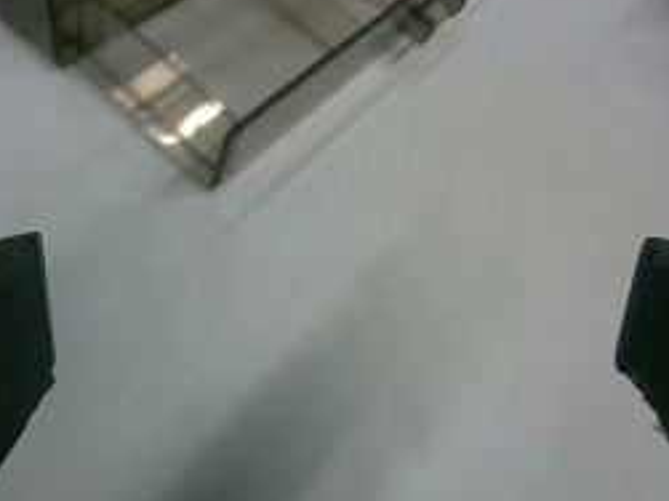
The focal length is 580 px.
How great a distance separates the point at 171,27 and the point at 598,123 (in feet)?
0.570

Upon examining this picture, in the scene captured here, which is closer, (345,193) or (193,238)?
(193,238)

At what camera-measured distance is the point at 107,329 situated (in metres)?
0.147

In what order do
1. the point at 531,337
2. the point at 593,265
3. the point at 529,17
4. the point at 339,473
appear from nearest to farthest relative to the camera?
the point at 339,473 → the point at 531,337 → the point at 593,265 → the point at 529,17

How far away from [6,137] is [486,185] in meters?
0.159

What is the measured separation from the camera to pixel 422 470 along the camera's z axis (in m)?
0.158

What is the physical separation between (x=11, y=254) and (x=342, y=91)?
0.156 meters

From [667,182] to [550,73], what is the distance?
6.4 centimetres

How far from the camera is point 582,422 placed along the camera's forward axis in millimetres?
180

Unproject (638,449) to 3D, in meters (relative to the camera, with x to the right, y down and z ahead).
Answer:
(0.090, 0.059, 0.182)

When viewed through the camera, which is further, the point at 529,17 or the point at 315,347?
the point at 529,17

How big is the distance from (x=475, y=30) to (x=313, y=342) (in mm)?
161

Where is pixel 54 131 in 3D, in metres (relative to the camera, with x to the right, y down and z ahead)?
(-0.085, -0.036, 0.167)

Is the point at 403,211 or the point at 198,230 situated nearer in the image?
the point at 198,230

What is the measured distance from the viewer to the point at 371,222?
0.189 metres

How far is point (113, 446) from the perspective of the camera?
13.6cm

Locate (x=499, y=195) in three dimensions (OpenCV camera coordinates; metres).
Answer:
(0.058, -0.020, 0.211)

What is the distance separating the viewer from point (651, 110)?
26.0 centimetres

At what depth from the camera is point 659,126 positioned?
257 mm

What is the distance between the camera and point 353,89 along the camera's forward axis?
212 millimetres

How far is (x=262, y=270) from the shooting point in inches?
6.64

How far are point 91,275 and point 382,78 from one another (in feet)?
0.425

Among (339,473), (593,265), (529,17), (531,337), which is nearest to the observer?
(339,473)
